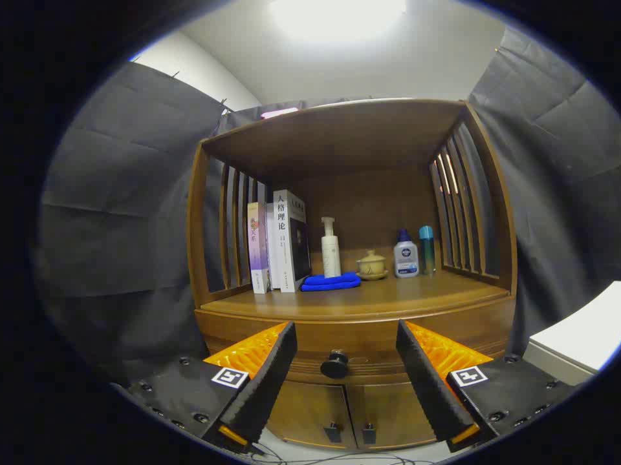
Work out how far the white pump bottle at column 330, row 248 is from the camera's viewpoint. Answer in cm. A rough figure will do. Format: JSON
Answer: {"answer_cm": 51}
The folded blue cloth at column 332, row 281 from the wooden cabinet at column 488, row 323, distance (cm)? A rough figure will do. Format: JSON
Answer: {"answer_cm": 32}
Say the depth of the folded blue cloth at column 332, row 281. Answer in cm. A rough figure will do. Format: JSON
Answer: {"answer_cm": 44}
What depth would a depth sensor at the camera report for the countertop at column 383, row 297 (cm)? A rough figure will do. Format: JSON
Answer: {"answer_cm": 34}
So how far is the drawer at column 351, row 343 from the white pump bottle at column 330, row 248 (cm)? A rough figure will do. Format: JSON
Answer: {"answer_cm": 30}
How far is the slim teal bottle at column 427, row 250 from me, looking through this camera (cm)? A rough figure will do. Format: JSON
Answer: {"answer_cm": 46}
